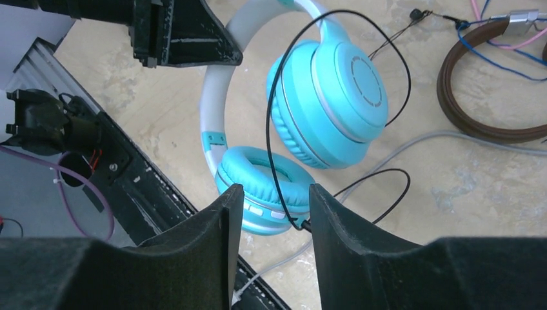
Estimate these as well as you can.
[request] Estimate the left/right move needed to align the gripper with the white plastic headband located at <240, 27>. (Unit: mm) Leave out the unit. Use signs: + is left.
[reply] 34
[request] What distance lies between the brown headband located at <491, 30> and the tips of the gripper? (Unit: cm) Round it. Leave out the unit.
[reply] 36
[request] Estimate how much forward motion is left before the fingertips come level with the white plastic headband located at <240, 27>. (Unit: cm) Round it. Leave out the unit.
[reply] 17
